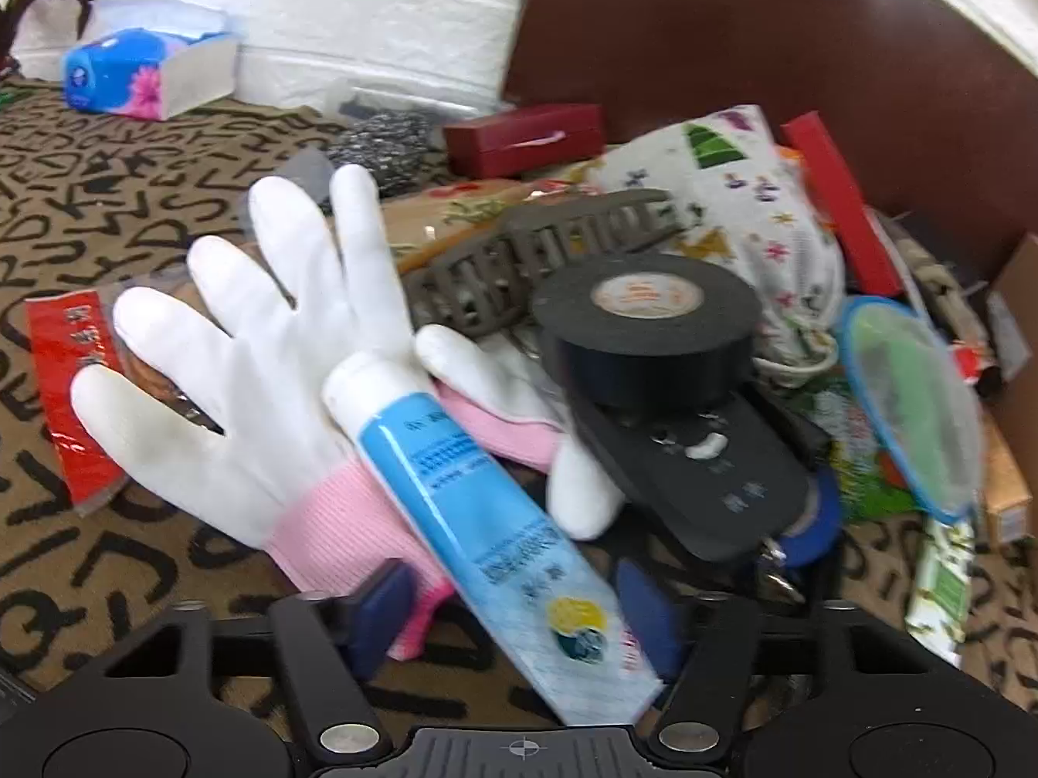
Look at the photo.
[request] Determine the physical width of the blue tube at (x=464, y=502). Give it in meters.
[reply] about 0.033 m
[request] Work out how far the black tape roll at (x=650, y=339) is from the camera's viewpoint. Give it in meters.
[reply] about 0.164 m
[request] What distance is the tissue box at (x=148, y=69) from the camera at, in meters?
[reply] about 0.309 m
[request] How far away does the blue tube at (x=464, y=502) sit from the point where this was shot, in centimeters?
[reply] about 16.0 cm
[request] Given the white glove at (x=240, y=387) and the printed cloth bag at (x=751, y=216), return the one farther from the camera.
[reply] the printed cloth bag
